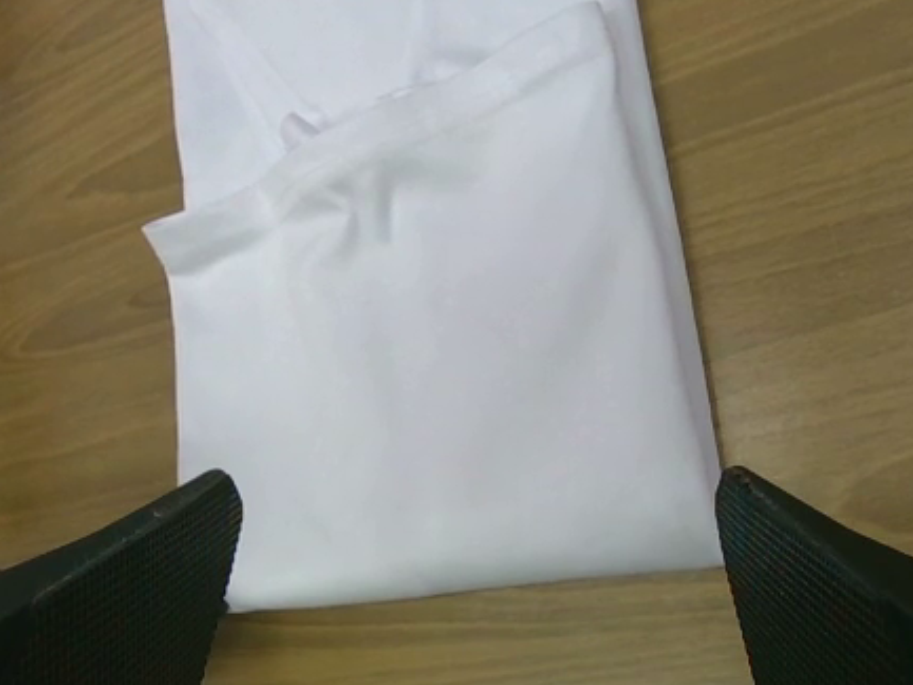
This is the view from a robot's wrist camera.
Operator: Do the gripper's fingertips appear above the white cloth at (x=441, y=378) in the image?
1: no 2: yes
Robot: 1
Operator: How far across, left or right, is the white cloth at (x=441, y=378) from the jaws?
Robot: 0.6 inches to the left
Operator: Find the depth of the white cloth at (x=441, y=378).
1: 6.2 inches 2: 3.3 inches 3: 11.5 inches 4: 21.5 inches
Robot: 3
